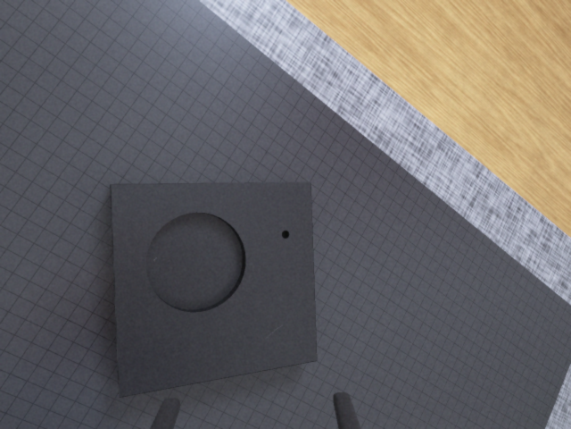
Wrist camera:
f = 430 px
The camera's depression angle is 68°.
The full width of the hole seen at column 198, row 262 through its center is 5 cm.
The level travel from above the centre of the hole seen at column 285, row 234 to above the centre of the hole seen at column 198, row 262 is 5 cm.
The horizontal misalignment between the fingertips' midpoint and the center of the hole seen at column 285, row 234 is 7 cm.
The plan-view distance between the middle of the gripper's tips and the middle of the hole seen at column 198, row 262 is 5 cm.
